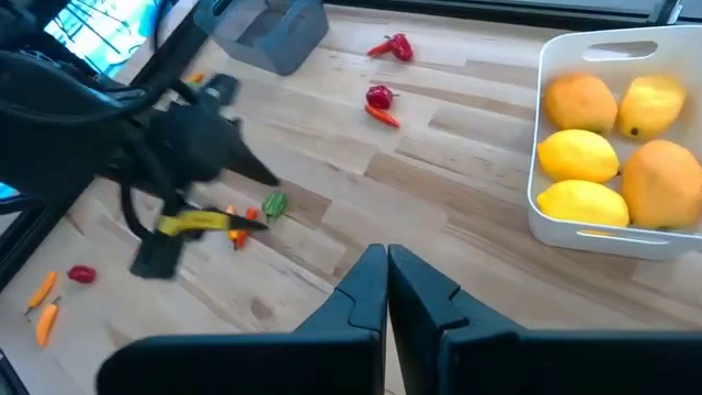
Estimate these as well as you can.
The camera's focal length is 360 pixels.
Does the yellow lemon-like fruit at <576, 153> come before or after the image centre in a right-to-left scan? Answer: Before
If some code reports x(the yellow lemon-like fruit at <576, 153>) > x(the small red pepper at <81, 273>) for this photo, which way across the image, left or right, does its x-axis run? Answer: Right
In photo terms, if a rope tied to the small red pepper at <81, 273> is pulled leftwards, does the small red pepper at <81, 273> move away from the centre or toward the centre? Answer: Away from the centre
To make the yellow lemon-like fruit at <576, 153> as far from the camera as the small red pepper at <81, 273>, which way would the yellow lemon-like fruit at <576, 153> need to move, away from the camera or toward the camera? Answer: Away from the camera
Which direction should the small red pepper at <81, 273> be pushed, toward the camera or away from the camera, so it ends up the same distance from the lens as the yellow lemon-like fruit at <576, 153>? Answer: Toward the camera
